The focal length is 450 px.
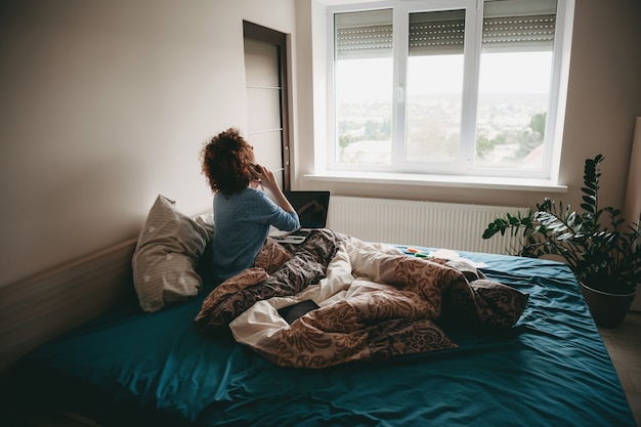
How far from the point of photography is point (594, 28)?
2.84 metres

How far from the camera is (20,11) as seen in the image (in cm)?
153

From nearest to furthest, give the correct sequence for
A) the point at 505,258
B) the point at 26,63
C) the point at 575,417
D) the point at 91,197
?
1. the point at 575,417
2. the point at 26,63
3. the point at 91,197
4. the point at 505,258

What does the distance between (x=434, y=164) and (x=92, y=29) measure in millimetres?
2606

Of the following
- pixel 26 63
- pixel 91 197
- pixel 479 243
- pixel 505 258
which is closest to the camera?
pixel 26 63

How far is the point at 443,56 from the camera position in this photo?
345cm

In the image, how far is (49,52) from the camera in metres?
1.64

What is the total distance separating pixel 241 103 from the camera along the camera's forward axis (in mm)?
2885

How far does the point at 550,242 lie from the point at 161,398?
2.40 metres

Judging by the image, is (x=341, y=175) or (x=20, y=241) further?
(x=341, y=175)

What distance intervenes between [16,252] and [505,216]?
288 cm

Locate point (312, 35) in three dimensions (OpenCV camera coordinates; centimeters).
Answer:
(-6, -139, 348)

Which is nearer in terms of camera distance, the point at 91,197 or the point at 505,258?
the point at 91,197

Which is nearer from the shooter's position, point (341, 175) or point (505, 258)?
point (505, 258)

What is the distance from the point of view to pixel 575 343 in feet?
5.21

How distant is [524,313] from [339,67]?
8.80ft

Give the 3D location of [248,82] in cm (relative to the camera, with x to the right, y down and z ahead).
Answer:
(-49, -89, 303)

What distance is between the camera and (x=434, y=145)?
3.61 meters

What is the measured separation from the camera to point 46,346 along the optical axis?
1587mm

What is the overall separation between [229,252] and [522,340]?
125cm

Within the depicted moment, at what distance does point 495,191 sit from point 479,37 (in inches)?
45.6

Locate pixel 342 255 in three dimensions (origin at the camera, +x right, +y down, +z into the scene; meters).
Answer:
(0.10, 0.20, 2.11)

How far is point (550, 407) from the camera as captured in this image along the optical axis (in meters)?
1.27
